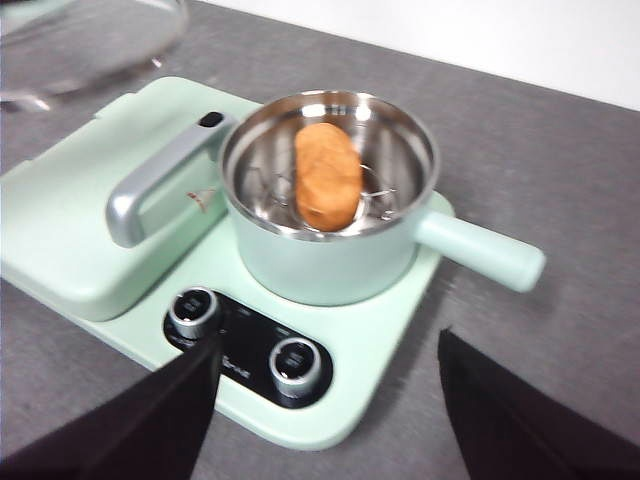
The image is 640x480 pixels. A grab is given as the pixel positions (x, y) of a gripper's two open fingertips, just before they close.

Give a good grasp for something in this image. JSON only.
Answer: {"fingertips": [[256, 375], [335, 364]]}

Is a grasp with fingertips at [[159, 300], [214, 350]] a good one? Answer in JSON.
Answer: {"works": true}

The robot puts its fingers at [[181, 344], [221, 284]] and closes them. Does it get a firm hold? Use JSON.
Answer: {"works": false, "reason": "blocked"}

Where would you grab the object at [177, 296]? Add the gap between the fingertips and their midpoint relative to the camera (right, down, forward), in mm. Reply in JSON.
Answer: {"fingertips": [[166, 292], [233, 340]], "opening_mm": 70, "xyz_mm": [-95, 56, 331]}

